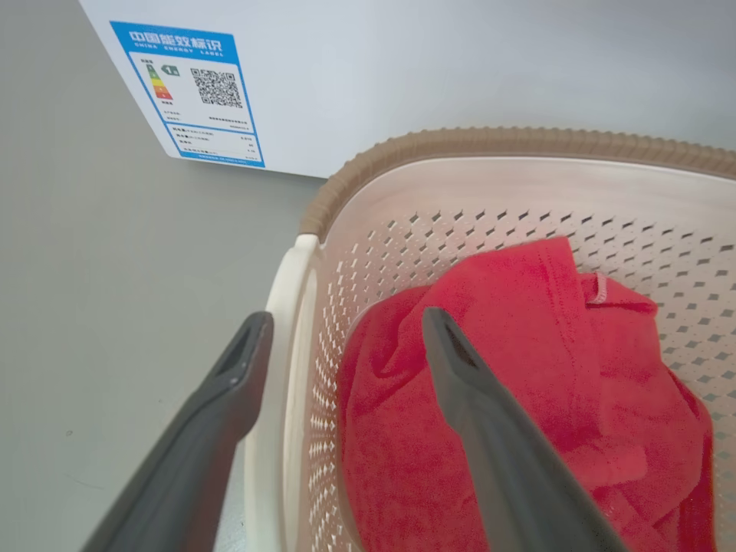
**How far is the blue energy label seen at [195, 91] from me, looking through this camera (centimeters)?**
26.1 cm

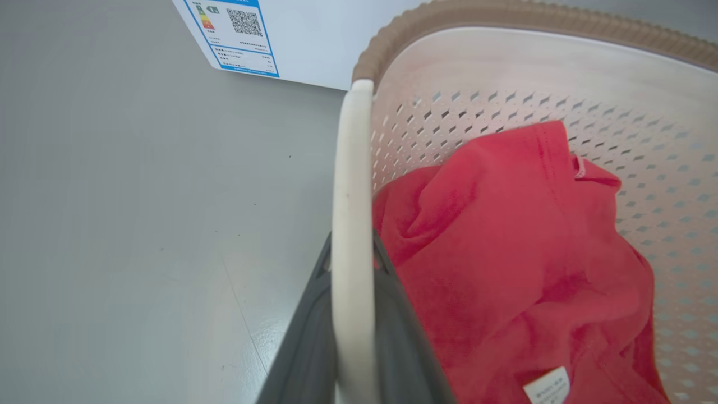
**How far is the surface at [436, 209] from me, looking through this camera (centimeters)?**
18.7 cm

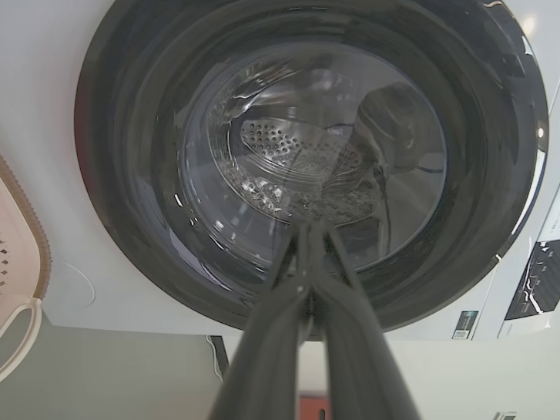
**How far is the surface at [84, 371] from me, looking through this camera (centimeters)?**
88.4 cm

